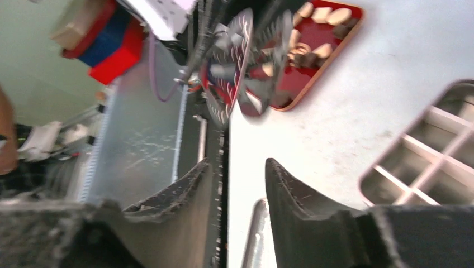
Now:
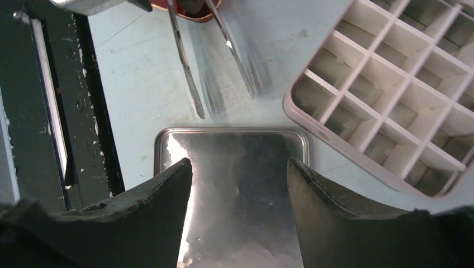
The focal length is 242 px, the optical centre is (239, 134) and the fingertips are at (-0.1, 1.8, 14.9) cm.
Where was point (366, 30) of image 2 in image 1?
[450, 131]
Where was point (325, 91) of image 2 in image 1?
[397, 186]
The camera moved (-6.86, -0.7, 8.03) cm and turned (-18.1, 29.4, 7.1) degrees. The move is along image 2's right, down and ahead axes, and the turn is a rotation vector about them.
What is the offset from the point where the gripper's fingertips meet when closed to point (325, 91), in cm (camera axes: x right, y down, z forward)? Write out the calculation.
Same point in image 1: (397, 186)
Lens distortion: small
Without the rotation = (397, 186) rotated by (18.1, -29.4, -7.1) degrees = (254, 96)
Parallax in x = 254 − 325 = -71 px
Pixels from centre = 254 − 239 = 15 px
Depth = (focal length × move right − pixels from centre × move ahead) ÷ parallax = (242 × (-6.86) − 15 × 8.03) ÷ (-71) = (-1660.12 − 120.45) ÷ (-71) = -1780.57 ÷ (-71) = 25.1 cm
Right of the camera = (x − centre x) × depth ÷ focal length = (325 − 239) × 25.1 ÷ 242 = 8.9 cm
Down from the camera = (y − centre y) × depth ÷ focal length = (91 − 134) × 25.1 ÷ 242 = -4.5 cm
Offset = (right, down, depth) − fingertips = (8.9, -4.5, 25.1) − (-0.1, 1.8, 14.9) = (9.0, -6.3, 10.2) cm
Would closing now pinch that exact spot? no
